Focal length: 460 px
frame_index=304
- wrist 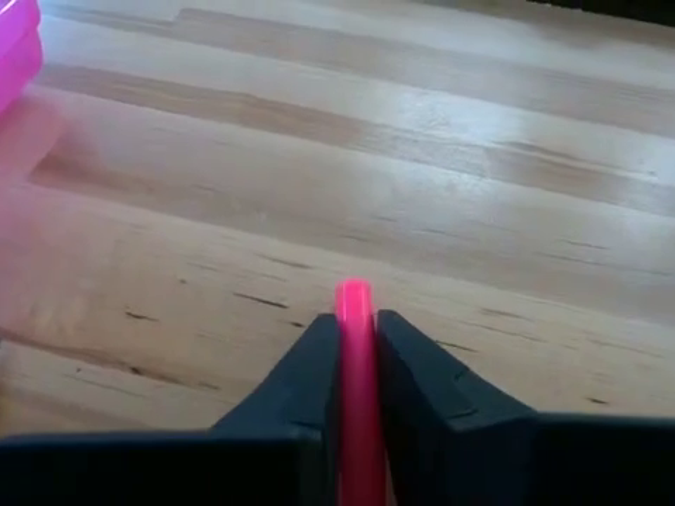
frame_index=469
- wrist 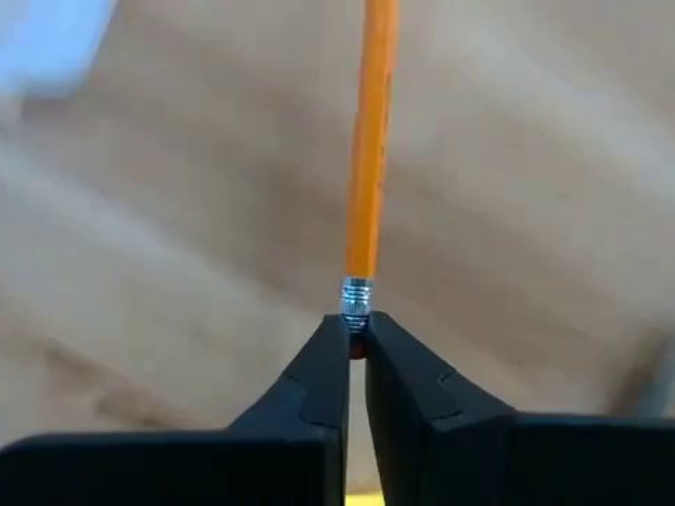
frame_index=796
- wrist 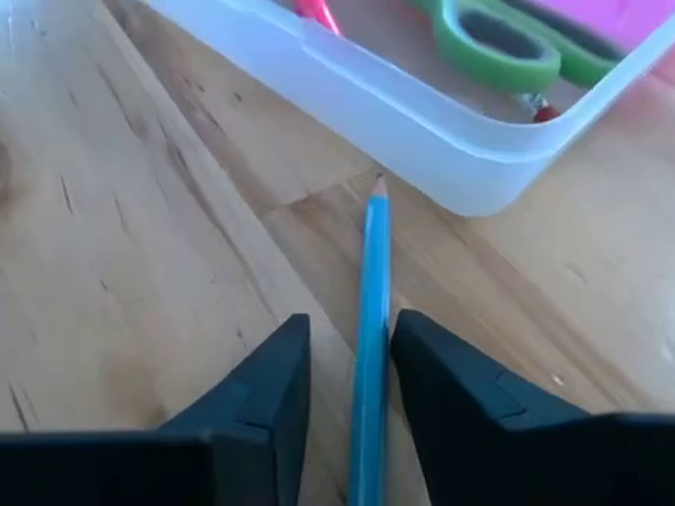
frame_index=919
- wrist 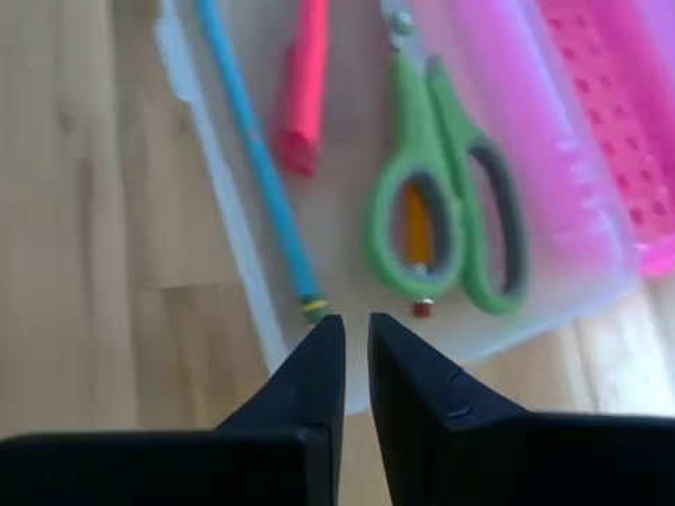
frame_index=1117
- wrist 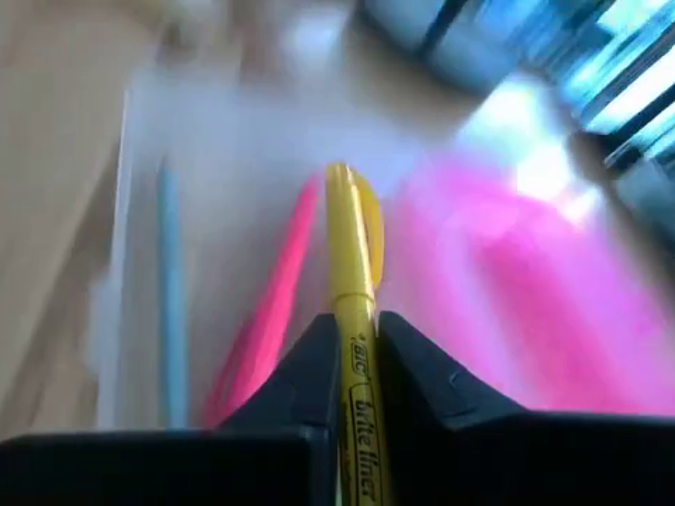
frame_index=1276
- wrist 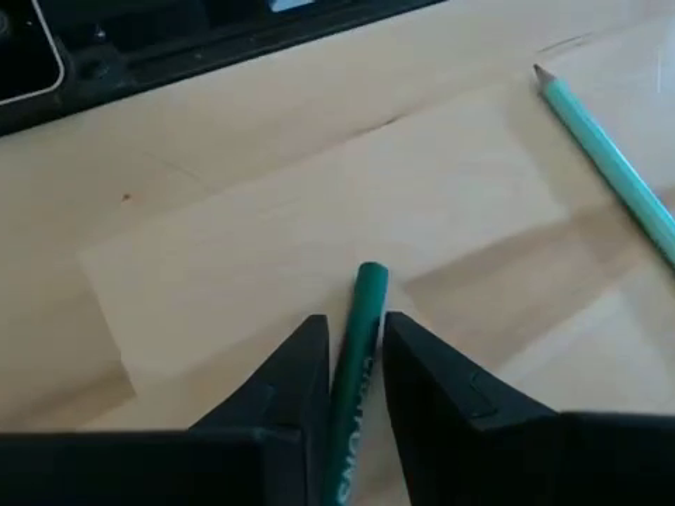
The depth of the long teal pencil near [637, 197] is 14.6 centimeters.
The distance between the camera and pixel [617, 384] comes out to 11.7 centimeters.
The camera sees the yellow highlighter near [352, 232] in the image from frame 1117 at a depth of 11.9 centimeters.
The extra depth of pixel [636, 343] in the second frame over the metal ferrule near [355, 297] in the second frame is 5.7 centimeters.
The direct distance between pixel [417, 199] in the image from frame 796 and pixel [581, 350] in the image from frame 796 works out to 4.8 centimeters.
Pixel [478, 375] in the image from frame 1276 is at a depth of 7.4 centimeters.
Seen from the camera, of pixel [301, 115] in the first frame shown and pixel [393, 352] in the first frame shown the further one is pixel [301, 115] in the first frame shown.
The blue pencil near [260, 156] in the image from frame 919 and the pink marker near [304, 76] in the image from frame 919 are 3.4 centimeters apart.
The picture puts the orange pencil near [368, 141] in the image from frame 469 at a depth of 10.5 centimeters.
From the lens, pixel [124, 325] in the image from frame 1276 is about 10.4 centimeters away.
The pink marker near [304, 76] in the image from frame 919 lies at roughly 16.6 centimeters from the camera.
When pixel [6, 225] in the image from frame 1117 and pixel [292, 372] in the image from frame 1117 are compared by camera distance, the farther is pixel [6, 225] in the image from frame 1117.
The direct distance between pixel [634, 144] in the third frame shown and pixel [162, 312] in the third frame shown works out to 13.4 centimeters.
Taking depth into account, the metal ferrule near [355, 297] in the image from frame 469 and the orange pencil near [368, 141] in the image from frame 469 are 3.6 centimeters apart.
